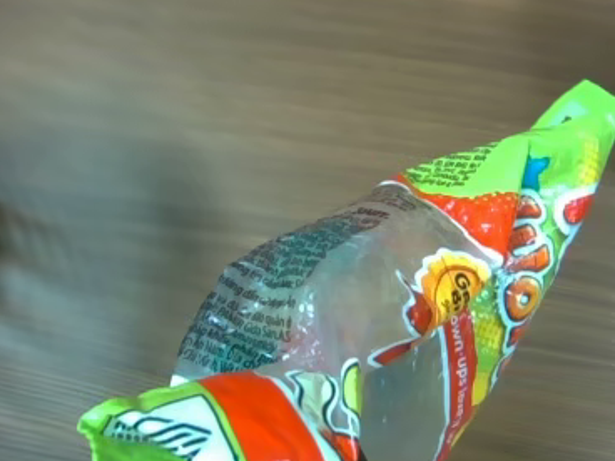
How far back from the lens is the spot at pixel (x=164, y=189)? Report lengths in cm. Estimated at 33.1 cm.
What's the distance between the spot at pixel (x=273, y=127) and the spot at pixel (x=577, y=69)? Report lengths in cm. About 20.6 cm.
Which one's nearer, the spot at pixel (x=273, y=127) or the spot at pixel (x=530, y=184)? The spot at pixel (x=530, y=184), by the look of it.
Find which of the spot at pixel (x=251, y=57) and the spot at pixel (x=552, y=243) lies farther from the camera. The spot at pixel (x=251, y=57) is farther.
